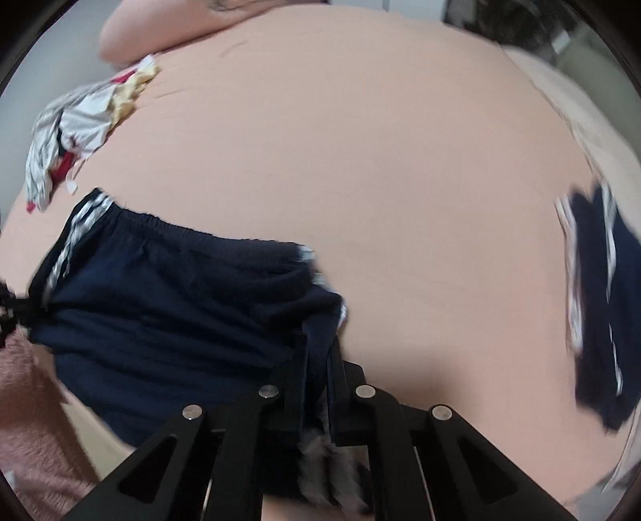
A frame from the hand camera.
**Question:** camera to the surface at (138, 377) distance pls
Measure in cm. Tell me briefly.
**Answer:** 15.0 centimeters.

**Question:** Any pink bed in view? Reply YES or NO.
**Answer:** YES

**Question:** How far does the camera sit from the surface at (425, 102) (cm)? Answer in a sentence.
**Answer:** It's about 28.0 centimeters away.

